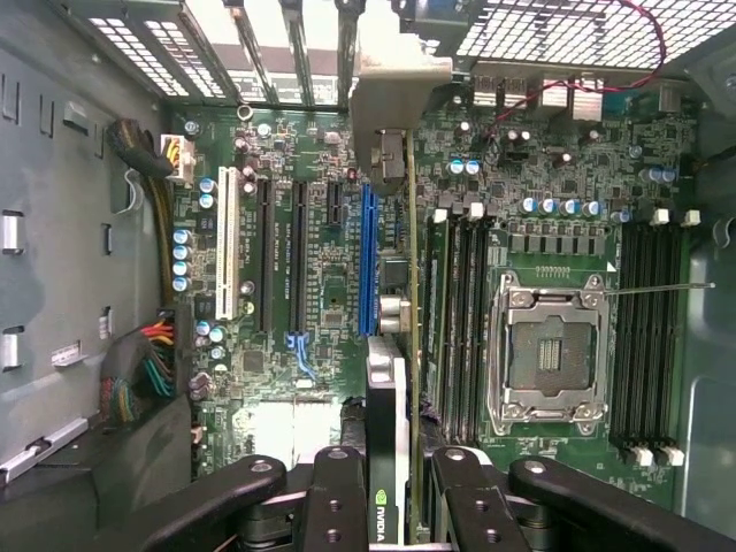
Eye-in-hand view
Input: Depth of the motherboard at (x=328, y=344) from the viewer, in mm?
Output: about 275 millimetres
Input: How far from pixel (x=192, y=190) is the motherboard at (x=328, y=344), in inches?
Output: about 5 inches
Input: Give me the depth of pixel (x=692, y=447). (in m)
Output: about 0.28 metres
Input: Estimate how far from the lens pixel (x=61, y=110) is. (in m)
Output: about 0.17 metres
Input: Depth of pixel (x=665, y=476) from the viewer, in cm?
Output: about 29 centimetres
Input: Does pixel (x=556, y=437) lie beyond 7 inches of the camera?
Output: yes
